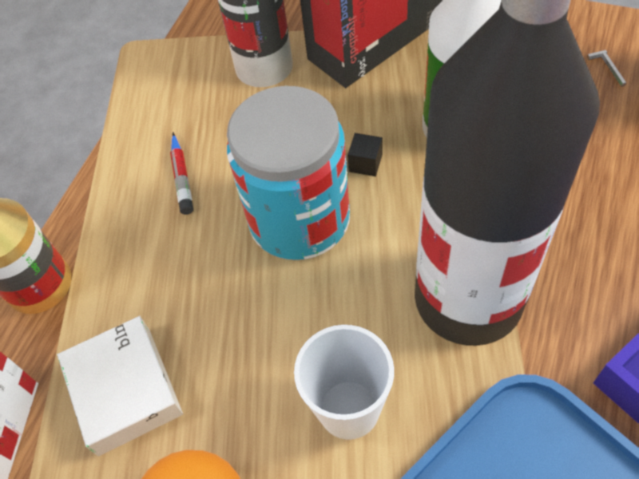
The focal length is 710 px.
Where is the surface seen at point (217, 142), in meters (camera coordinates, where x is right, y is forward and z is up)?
(-0.098, 0.679, 0.093)

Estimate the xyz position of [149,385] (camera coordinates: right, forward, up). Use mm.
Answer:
(-126, 524, -109)

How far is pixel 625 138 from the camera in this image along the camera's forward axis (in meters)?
0.645

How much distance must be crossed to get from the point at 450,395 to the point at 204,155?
0.319 metres

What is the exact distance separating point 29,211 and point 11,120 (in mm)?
292

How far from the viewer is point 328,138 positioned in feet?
1.667

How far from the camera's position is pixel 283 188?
511 millimetres

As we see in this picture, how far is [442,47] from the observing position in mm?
554

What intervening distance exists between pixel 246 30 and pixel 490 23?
14.07 inches

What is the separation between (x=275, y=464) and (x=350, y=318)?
0.128 meters

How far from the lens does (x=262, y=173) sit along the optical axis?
1.651 feet

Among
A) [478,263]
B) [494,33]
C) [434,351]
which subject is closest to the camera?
[494,33]

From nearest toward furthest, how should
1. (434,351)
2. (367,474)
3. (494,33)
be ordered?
(494,33) → (367,474) → (434,351)

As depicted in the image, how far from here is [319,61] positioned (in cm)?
70.9

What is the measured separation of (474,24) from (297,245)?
0.220 meters

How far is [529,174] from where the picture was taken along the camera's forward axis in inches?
14.22

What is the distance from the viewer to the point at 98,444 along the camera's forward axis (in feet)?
1.674

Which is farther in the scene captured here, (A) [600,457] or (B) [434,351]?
(B) [434,351]

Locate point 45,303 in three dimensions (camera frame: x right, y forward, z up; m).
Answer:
(-0.229, 0.589, -0.054)

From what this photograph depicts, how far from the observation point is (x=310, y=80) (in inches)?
28.03

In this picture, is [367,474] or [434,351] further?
[434,351]

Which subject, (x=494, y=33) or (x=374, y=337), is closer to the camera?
(x=494, y=33)

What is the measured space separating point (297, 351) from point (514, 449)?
0.582 feet
